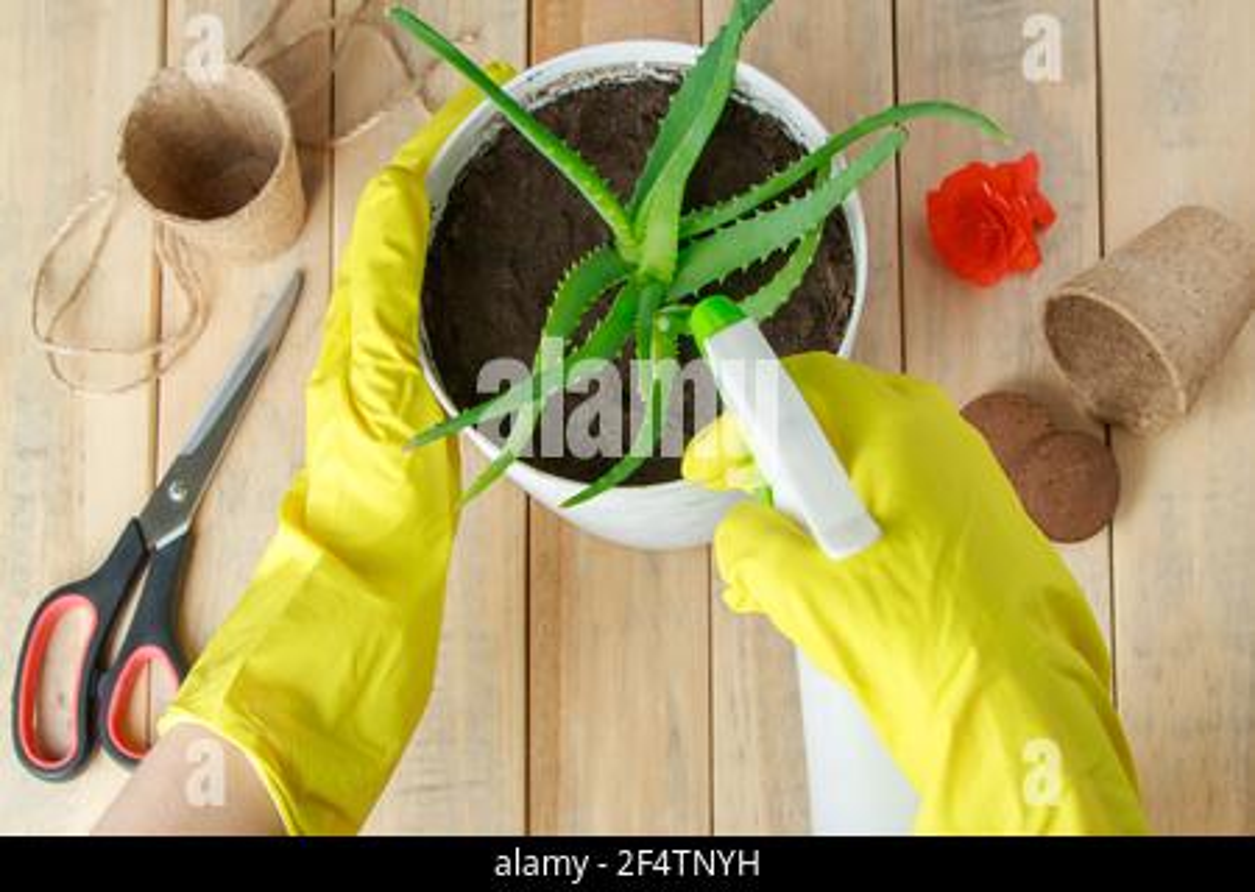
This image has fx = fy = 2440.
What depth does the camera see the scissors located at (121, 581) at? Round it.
98 centimetres.
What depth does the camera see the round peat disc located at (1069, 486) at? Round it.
97 centimetres.
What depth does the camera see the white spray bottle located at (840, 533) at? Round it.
78 centimetres.
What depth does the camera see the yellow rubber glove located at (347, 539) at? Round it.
93 centimetres.
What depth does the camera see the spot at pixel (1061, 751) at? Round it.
80 centimetres.
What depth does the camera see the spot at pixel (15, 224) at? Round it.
104 centimetres.
